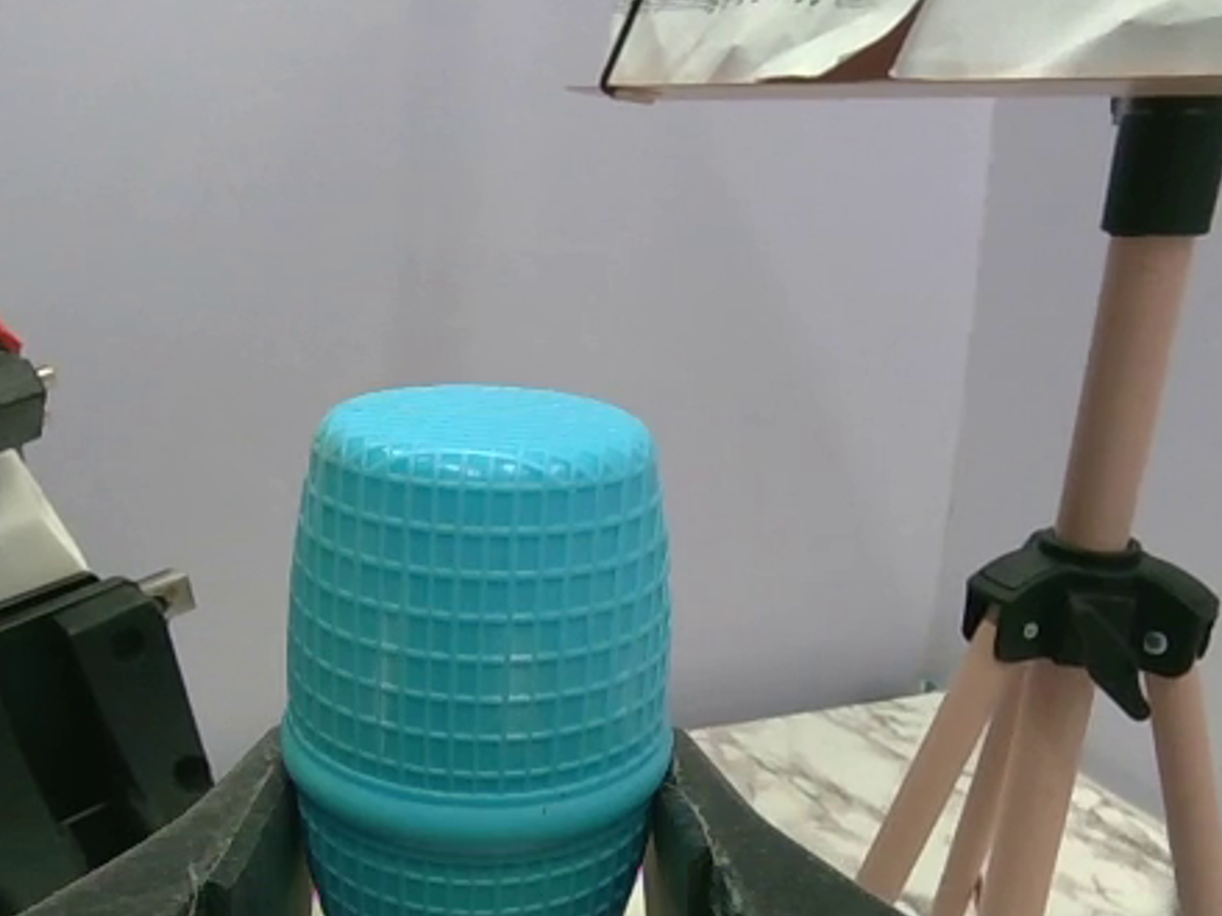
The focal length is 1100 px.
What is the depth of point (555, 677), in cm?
10.5
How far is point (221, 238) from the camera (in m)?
0.664
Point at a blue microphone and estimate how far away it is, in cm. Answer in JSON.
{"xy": [480, 736], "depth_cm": 10.5}
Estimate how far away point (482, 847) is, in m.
0.107
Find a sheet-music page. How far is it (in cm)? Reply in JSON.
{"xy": [744, 6], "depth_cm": 29.8}
